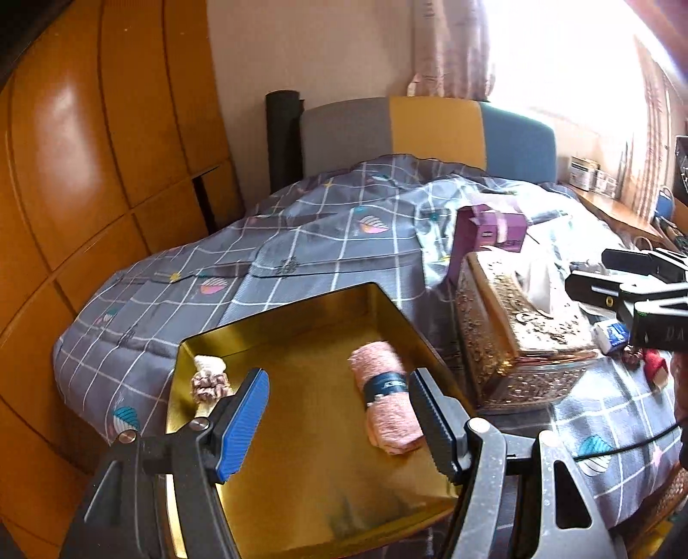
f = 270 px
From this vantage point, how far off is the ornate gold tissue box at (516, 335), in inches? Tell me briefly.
Around 7.2 inches.
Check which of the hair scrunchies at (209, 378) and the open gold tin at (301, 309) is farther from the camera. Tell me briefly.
The open gold tin is the more distant one.
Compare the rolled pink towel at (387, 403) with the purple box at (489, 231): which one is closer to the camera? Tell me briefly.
The rolled pink towel is closer to the camera.
